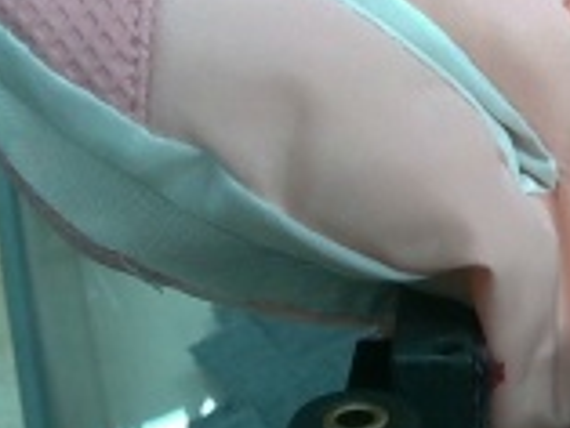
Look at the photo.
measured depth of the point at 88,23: 7.0 cm
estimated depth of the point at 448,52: 7.5 cm
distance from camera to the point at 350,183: 7.3 cm
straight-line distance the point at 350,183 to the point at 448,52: 1.6 cm
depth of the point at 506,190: 7.6 cm
